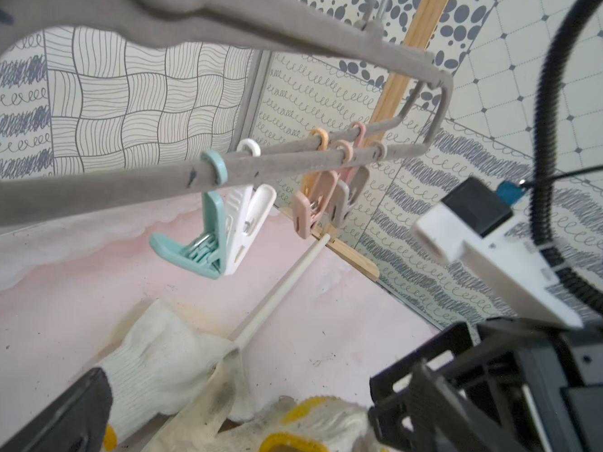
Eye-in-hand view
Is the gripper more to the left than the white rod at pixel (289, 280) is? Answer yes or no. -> Yes
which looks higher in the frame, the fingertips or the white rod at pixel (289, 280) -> The white rod at pixel (289, 280)
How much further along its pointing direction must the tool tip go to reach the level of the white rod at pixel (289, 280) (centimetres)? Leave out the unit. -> 30.5
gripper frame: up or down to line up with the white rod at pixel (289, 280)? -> down
